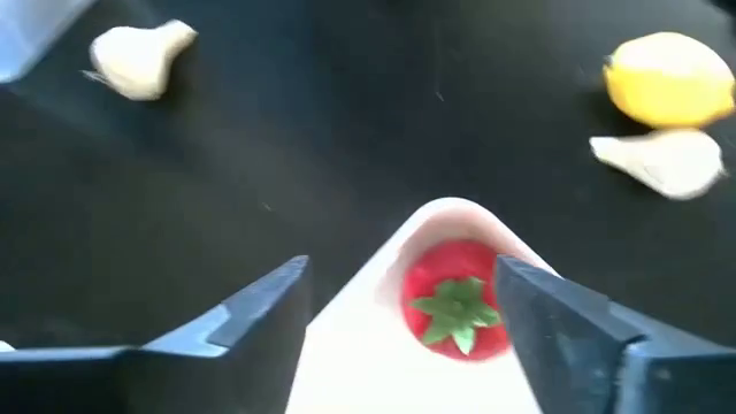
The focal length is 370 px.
How far back from the lens is the red tomato at (457, 301), in mm? Answer in JSON.
Answer: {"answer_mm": 189}
Looking at this photo, what's the depth of pixel (59, 40), in mm? Answer in JSON.
Answer: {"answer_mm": 303}
For this image, is the camera closer to pixel (554, 345) or not, when compared with pixel (12, 183)? Answer in JSON.
Answer: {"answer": true}
